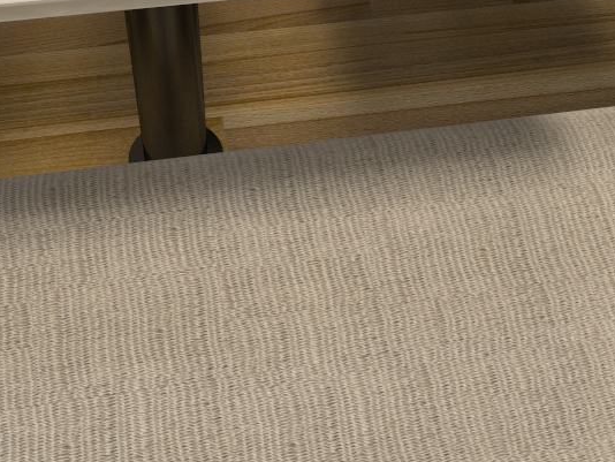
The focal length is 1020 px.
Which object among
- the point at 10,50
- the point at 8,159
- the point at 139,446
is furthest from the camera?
the point at 10,50

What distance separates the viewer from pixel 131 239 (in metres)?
0.91

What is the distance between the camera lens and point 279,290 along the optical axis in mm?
904

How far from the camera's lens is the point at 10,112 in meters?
1.67

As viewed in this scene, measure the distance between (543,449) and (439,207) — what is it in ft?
0.74

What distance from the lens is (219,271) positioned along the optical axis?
907 millimetres

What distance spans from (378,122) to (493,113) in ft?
0.64

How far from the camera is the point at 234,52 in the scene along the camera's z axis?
69.6 inches

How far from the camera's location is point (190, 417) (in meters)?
0.86

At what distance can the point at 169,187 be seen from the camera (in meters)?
0.94

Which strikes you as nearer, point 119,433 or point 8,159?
point 119,433

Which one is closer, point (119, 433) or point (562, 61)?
point (119, 433)

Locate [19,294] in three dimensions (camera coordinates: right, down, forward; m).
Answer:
(-0.25, 0.05, 0.89)

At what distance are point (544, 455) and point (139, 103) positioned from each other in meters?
0.83

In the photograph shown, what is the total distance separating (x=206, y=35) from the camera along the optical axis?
70.5 inches

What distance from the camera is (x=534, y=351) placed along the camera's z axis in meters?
0.90

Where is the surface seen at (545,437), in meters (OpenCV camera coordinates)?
(0.20, 0.17, 0.87)

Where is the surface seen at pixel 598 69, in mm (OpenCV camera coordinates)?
(510, -282, 1769)

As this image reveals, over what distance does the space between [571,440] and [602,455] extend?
0.09 ft

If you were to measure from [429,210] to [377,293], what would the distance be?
95mm

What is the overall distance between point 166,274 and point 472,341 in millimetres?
273

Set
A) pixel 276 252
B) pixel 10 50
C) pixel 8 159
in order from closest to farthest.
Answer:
pixel 276 252
pixel 8 159
pixel 10 50

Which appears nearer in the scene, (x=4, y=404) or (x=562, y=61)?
(x=4, y=404)
